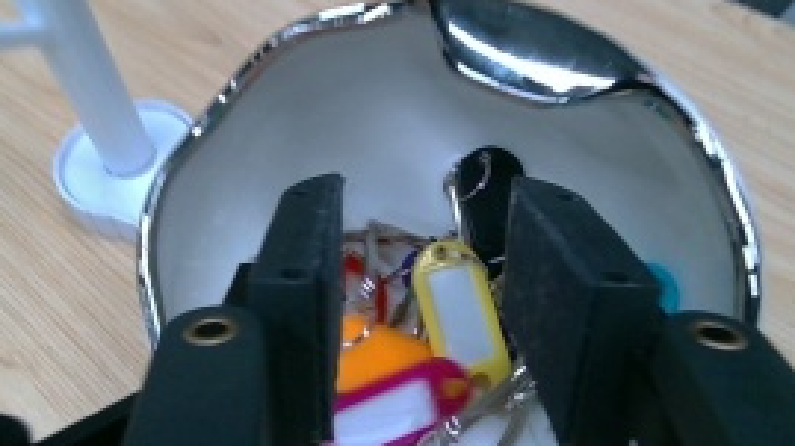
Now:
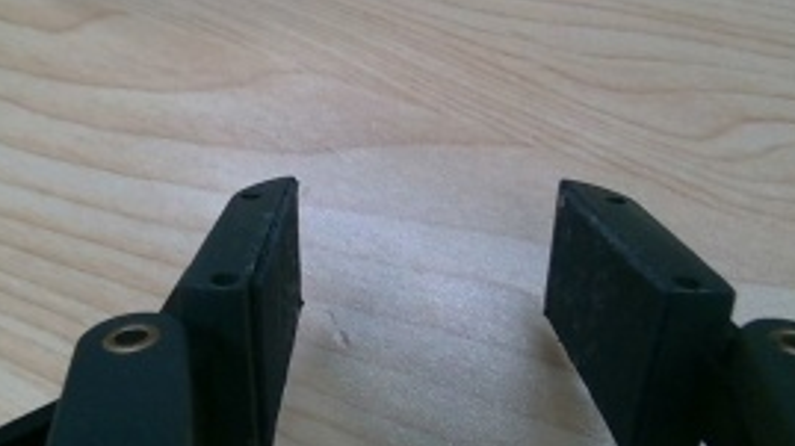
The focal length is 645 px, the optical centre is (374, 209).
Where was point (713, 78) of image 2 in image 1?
out of view
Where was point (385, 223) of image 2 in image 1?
out of view
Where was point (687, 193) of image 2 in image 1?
out of view
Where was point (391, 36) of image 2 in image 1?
out of view
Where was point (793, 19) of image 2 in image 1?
out of view
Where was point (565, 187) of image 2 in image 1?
on the gripper
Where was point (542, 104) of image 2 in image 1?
out of view
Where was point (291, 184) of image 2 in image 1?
on the gripper
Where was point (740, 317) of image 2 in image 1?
on the gripper
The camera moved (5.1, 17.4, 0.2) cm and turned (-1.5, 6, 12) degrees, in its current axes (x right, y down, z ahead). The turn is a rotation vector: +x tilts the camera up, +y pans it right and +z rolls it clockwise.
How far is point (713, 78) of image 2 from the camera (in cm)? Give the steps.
Match in image 1: out of view, so can't triangulate
Depth ≈ 14.1 cm
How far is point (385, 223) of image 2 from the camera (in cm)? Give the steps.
Match in image 1: out of view, so can't triangulate
Depth ≈ 12.7 cm
